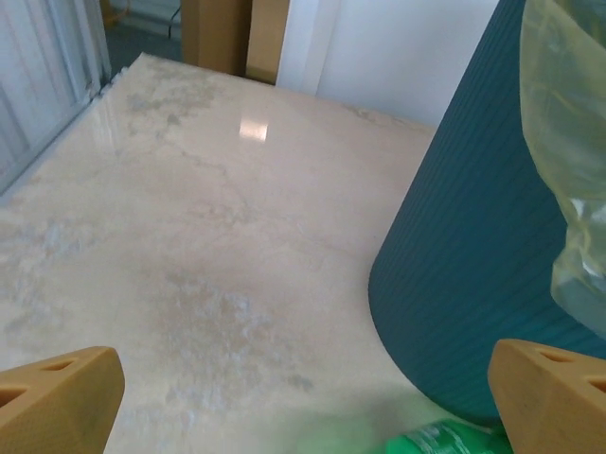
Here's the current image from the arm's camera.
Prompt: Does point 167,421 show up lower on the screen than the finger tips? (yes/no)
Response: Yes

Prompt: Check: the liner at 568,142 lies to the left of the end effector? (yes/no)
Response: No

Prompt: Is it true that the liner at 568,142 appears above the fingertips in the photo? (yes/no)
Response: Yes

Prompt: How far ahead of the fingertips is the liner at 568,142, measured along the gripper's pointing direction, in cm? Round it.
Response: 5

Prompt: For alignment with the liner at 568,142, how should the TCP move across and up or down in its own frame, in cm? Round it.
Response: 9 to the right / 4 up

